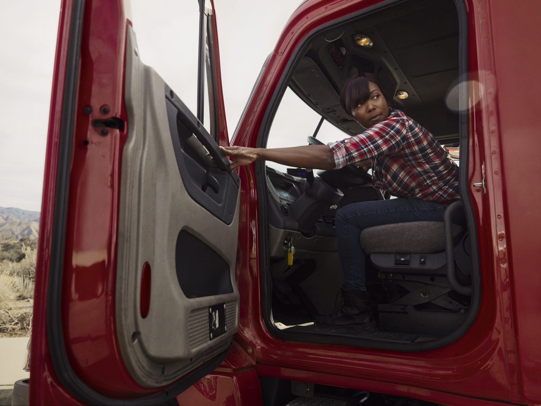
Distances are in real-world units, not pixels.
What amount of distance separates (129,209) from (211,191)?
507mm

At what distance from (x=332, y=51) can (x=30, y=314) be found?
622 cm

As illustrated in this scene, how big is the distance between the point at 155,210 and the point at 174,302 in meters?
0.28

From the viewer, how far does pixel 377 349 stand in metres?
1.45

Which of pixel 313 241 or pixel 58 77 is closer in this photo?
pixel 58 77

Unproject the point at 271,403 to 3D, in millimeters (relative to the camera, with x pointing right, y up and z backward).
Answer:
(3, -843, -1608)

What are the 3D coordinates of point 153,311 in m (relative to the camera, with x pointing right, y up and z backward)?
(-0.32, -0.30, -1.05)

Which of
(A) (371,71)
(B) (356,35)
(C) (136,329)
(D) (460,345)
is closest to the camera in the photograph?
(C) (136,329)

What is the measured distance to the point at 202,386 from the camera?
1.43 m

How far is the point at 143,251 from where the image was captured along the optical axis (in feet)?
3.36

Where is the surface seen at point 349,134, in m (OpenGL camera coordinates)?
(0.65, 0.56, -3.15)

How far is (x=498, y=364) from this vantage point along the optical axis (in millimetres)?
1180

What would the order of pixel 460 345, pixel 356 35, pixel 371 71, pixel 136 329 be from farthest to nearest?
pixel 371 71 > pixel 356 35 > pixel 460 345 > pixel 136 329

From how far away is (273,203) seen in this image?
2.12 metres

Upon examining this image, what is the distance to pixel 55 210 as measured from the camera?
98 cm

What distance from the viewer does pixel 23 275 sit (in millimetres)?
7022

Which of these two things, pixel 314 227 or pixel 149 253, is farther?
pixel 314 227

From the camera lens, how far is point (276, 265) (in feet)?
7.25

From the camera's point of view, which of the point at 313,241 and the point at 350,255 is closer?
the point at 350,255

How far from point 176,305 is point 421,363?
868 mm

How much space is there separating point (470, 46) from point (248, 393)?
1546 mm

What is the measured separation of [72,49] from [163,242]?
0.59 meters

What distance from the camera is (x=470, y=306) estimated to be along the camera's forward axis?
4.32 ft
